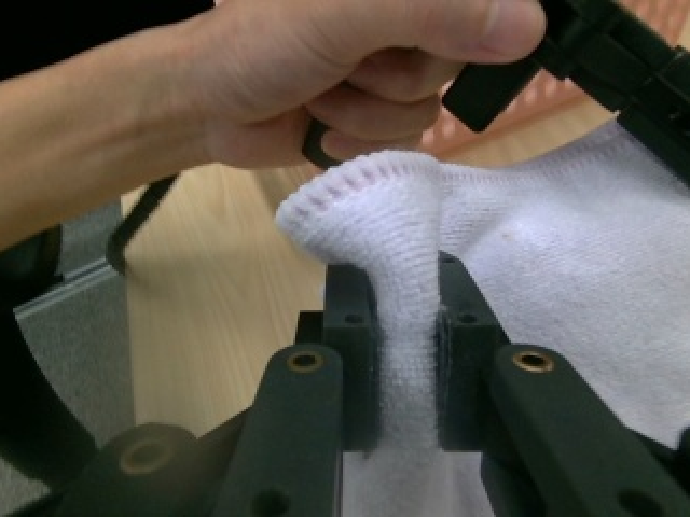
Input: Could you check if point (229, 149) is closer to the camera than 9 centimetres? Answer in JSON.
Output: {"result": false}
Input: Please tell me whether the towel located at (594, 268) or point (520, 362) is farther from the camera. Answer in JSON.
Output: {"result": "towel located at (594, 268)"}
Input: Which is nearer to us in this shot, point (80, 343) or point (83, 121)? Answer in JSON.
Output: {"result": "point (83, 121)"}
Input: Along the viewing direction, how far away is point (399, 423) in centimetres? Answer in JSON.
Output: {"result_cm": 8.4}
